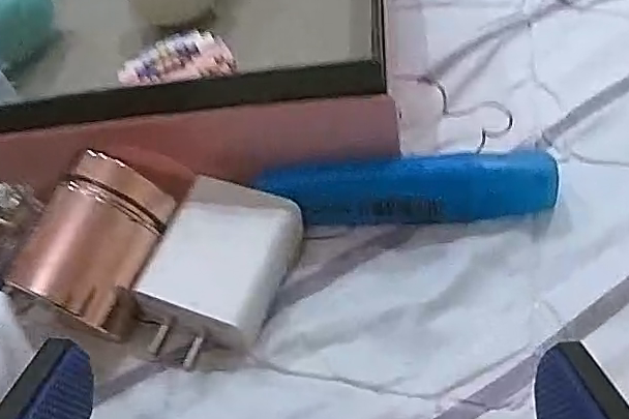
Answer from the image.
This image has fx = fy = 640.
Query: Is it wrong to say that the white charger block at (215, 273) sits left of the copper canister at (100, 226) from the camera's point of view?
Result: Yes
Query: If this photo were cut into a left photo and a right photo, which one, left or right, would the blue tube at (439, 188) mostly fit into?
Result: Right
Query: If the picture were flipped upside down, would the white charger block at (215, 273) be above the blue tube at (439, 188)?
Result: Yes
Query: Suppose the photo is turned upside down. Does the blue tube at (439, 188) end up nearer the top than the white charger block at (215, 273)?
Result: No
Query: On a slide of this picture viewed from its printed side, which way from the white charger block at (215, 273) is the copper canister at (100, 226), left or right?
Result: Left
